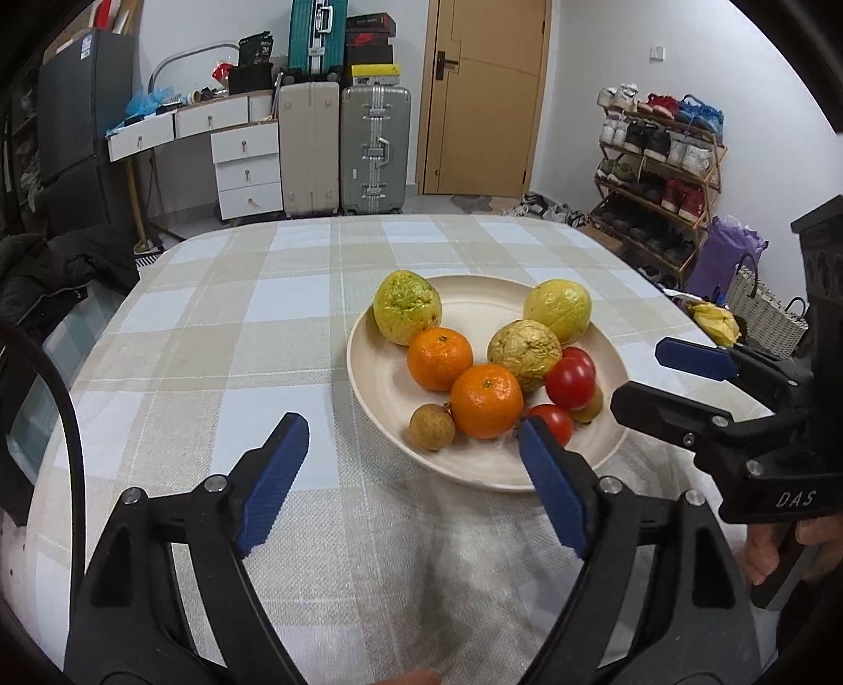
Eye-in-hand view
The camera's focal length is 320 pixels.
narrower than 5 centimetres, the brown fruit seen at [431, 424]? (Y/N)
Y.
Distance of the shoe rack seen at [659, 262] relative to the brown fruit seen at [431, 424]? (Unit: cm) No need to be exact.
Roughly 186 centimetres.
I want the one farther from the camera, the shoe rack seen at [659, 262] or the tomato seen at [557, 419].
The shoe rack, by depth.
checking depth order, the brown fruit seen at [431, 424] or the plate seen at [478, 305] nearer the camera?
The brown fruit is closer to the camera.
